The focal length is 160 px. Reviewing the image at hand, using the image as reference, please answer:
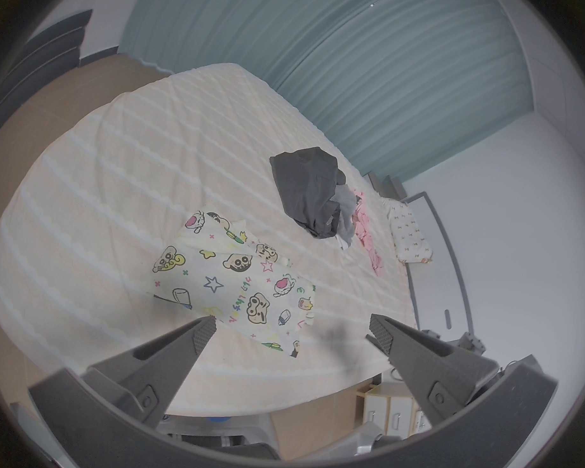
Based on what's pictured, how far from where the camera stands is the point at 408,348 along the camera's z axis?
0.055m

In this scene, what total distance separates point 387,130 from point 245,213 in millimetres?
1659

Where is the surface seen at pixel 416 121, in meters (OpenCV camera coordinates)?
(1.161, -1.065, 1.131)

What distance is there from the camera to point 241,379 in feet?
0.714

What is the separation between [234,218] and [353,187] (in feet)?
2.985

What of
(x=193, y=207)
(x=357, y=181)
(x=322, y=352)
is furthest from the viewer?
(x=357, y=181)

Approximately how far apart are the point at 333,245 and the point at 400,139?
1.556 m

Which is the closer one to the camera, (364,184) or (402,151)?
(364,184)

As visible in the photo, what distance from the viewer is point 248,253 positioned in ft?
0.941

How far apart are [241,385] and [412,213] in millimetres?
1845

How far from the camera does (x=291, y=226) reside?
18.41 inches

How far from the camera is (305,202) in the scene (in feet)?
1.520

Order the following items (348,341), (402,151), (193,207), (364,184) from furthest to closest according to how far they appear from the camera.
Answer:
(402,151)
(364,184)
(348,341)
(193,207)

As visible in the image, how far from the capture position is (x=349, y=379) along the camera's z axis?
1.260ft

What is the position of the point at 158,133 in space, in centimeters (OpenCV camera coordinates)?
(-31.2, -23.9, 28.3)

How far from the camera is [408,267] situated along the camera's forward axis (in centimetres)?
131.3

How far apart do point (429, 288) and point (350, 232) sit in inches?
45.22

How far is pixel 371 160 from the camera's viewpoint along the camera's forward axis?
160.8cm

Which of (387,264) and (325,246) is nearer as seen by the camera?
(325,246)

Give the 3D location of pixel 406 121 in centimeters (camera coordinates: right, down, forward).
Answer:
(105.3, -105.4, 116.1)

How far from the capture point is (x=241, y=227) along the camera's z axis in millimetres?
330

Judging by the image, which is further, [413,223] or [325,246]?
[413,223]

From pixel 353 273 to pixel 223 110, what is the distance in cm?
75.5
